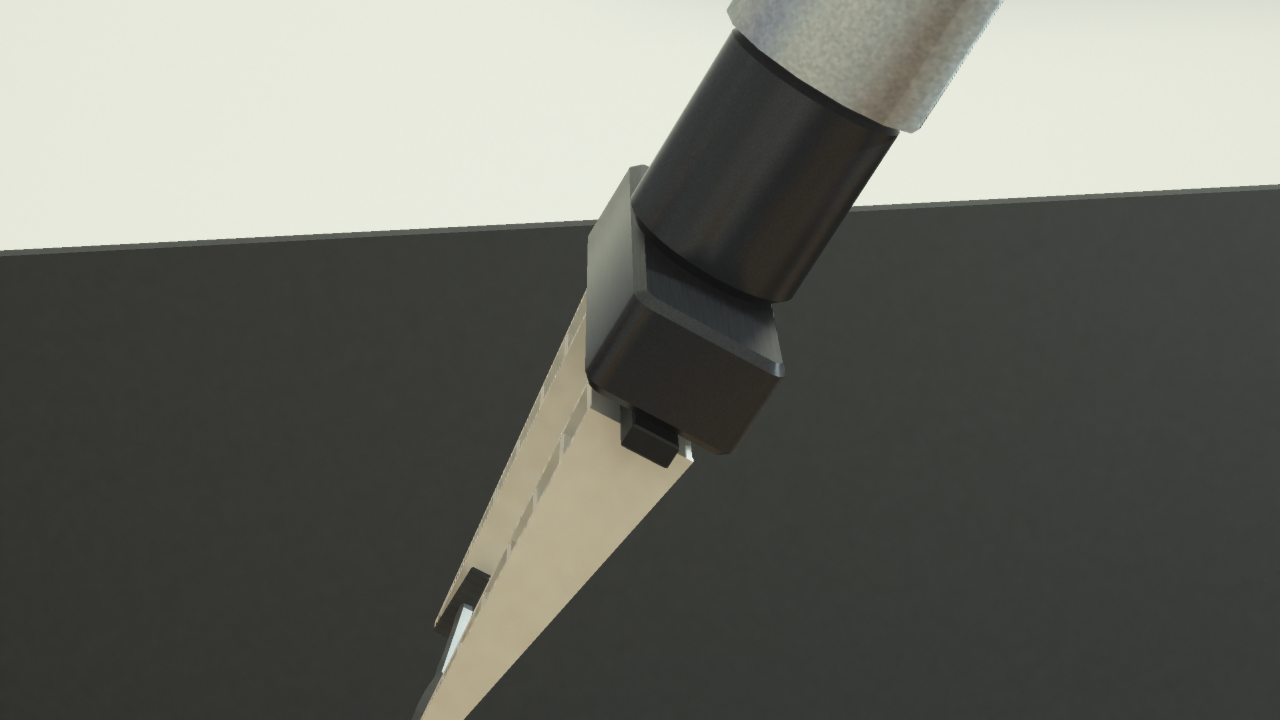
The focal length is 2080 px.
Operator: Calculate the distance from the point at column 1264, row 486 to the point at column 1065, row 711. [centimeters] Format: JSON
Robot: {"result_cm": 15.4}
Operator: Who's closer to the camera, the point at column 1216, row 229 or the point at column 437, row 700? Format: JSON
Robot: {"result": "point at column 437, row 700"}
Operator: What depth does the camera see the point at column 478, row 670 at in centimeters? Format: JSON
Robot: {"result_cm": 49.9}
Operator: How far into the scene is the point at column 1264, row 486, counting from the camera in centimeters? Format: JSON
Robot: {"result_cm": 106.7}
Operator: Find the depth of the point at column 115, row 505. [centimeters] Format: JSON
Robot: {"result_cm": 91.8}
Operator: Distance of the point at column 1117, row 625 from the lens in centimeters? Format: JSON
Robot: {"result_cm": 105.9}
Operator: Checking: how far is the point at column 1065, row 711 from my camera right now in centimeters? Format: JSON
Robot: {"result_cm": 106.0}
